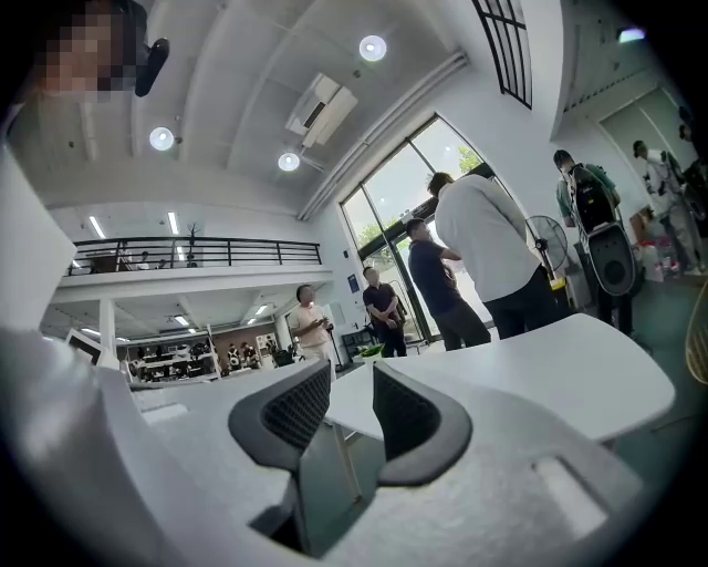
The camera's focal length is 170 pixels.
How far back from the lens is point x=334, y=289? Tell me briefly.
Measured from the camera, point x=334, y=289 is 4.933 m away.
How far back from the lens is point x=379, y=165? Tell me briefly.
Measured from the camera, point x=379, y=165 is 3.769 m away.
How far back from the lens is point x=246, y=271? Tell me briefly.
Measured from the camera, point x=246, y=271 is 3.380 m away.
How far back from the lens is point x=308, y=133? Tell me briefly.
Measured from the camera, point x=308, y=133 is 3.030 m away.
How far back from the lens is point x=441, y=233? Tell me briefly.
Measured from the camera, point x=441, y=233 is 1.033 m away.
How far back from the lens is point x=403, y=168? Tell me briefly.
Measured from the camera, point x=403, y=168 is 3.384 m away.
